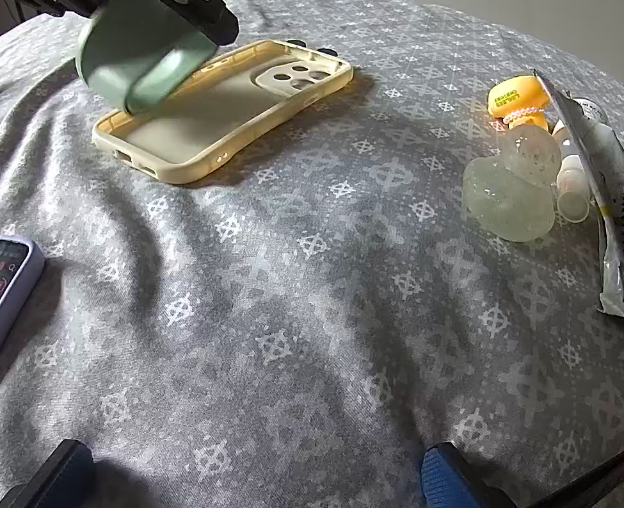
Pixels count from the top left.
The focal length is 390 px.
<question>Is the point at (x=182, y=152) more in the foreground than the point at (x=229, y=432)? True or false?</question>
<answer>false</answer>
<question>Is the point at (x=471, y=487) more in the foreground than the point at (x=521, y=297)? True or false?</question>
<answer>true</answer>
<question>Is the point at (x=109, y=442) more in the foreground than the point at (x=319, y=280)? True or false?</question>
<answer>true</answer>
<question>Say the depth of the point at (x=29, y=445). Measure in inches.</question>
<answer>3.5 inches</answer>
<question>How far is the point at (x=471, y=487) located from the point at (x=521, y=297) (inches)?</question>
<answer>3.4 inches</answer>
<question>Give an estimate of the distance between the point at (x=229, y=432) and the point at (x=29, y=445). Measure in inches.</question>
<answer>2.6 inches</answer>
<question>Length of the straight line joining the point at (x=109, y=442) and the point at (x=319, y=280) (inches)?</question>
<answer>3.4 inches</answer>
